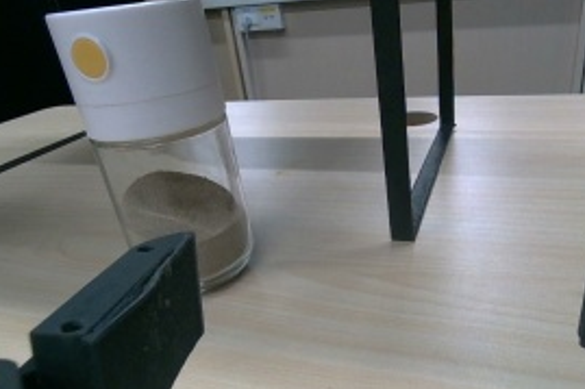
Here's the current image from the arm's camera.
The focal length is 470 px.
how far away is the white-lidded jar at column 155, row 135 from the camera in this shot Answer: About 23.8 centimeters from the camera.
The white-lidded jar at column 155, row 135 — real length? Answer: It comes to about 15.3 centimeters.
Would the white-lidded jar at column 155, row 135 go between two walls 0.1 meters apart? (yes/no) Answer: Yes
